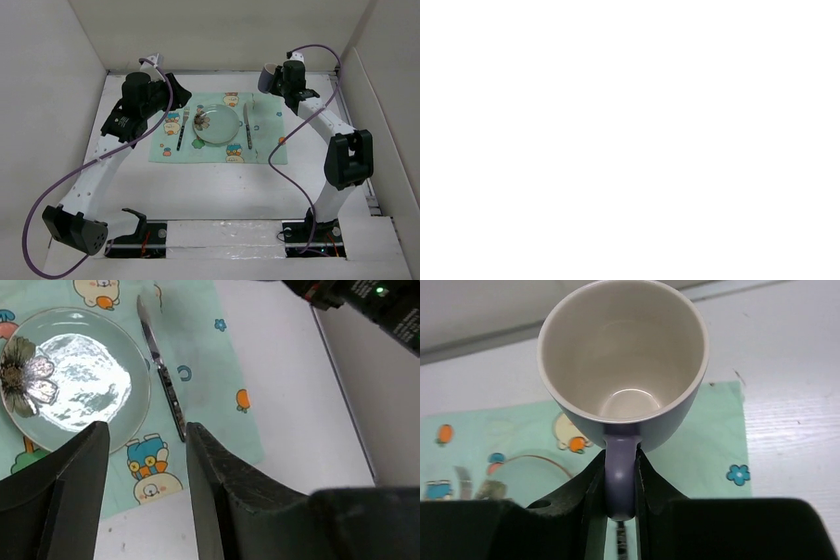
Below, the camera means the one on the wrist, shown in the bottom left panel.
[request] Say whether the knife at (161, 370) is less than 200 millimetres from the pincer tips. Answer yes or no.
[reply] No
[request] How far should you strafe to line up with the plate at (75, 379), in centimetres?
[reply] Left by 10.3 centimetres
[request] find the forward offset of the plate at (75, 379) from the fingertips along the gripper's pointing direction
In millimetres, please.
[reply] 228 millimetres
